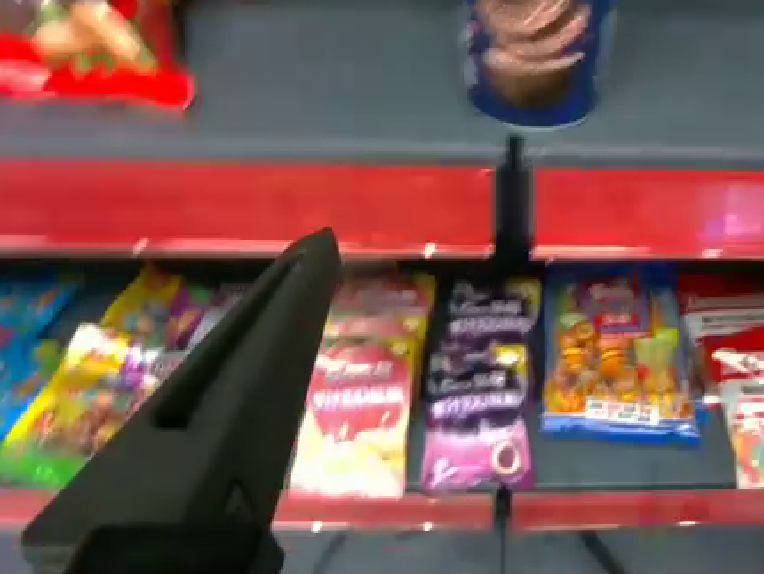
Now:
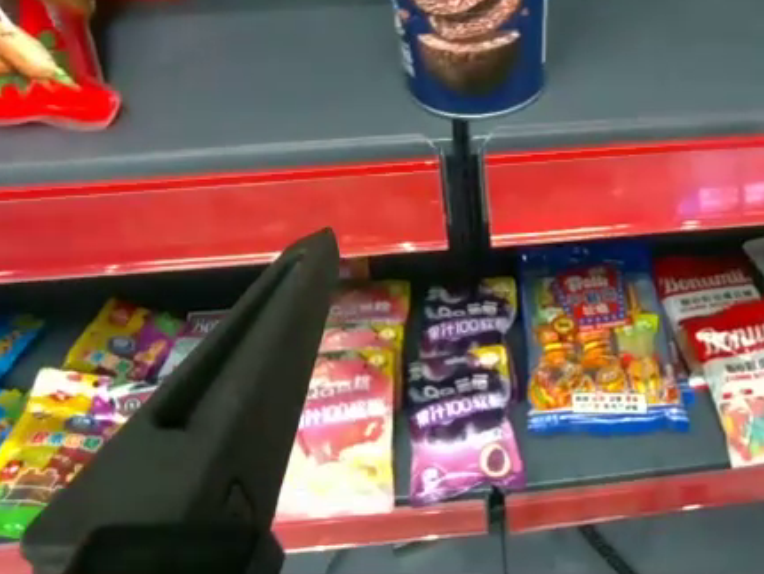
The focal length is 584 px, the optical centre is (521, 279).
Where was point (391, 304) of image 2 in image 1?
[417, 295]
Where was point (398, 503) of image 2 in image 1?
[409, 489]
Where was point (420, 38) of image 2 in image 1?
[486, 52]
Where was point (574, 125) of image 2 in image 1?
[621, 147]
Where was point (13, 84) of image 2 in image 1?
[101, 63]
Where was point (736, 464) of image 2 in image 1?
[742, 485]
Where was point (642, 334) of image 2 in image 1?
[660, 348]
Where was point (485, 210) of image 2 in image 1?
[530, 222]
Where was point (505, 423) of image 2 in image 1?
[519, 422]
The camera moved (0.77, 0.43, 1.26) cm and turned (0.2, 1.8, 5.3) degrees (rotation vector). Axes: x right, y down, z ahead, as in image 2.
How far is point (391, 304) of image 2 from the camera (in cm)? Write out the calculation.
Same point in image 1: (417, 295)
Lens distortion: small
With the camera's turn undone = (417, 295) rotated by (-0.2, -1.8, -5.3) degrees = (400, 308)
Parallax in x = 400 − 391 = 9 px, too small to triangulate
Depth by eye ≈ 68.7 cm
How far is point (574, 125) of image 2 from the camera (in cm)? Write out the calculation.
Same point in image 1: (621, 147)
Lens distortion: small
With the camera's turn undone = (621, 147) rotated by (-0.2, -1.8, -5.3) degrees = (590, 142)
Parallax in y = 142 − 125 = 17 px
Pixels from centre = 142 − 279 = -137 px
Depth = (focal length × move down − pixels from centre × move ahead) ÷ parallax = (584 × 0.43 − (-137) × 1.26) ÷ 17 = (251.12 − (-172.62)) ÷ 17 = 423.74 ÷ 17 = 24.9 cm
